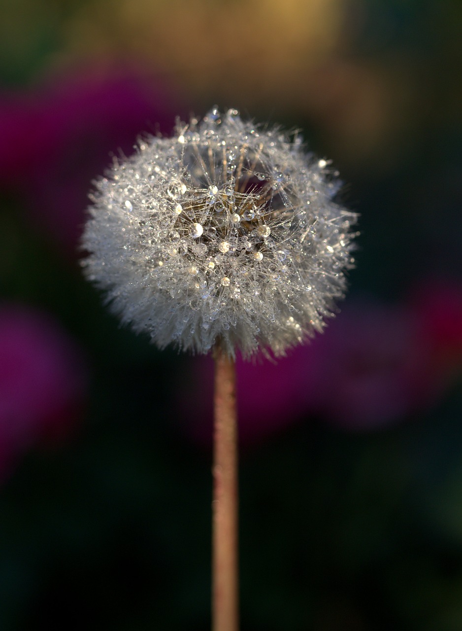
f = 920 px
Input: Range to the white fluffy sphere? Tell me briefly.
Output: About 5.1 inches.
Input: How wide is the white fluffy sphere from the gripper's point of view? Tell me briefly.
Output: 1.5 inches or so.
